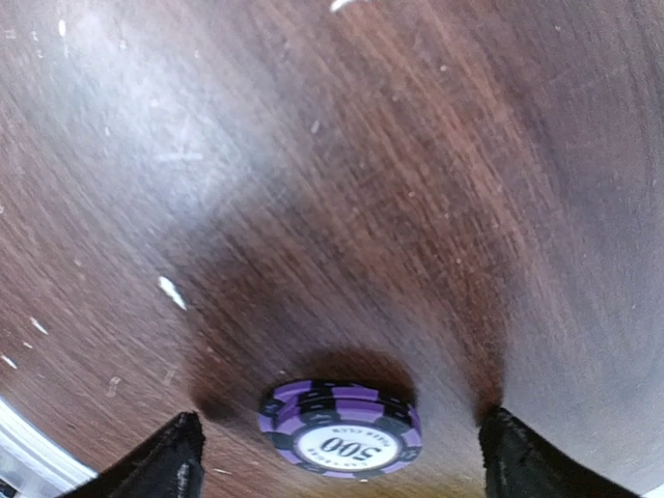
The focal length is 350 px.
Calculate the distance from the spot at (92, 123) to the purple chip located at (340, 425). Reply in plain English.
Just about 3 in.

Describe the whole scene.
A small stack of purple and black poker chips sits on a worn, dark brown wooden surface with pale scratches. The dark tips of a gripper show at the bottom edge on either side of the chips. Light reflects off the wood, and a pale, shiny curved edge is visible at the lower left.

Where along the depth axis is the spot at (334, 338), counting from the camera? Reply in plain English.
Around 3 in.

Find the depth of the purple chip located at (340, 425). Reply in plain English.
3 in, roughly.

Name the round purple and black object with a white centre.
A poker chip, apparently on a small stack.

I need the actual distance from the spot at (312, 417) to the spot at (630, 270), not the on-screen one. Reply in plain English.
Roughly 3 in.

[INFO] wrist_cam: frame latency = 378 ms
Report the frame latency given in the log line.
The frame latency is 378 ms.

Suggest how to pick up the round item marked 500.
Grip it gently by its outer edges.

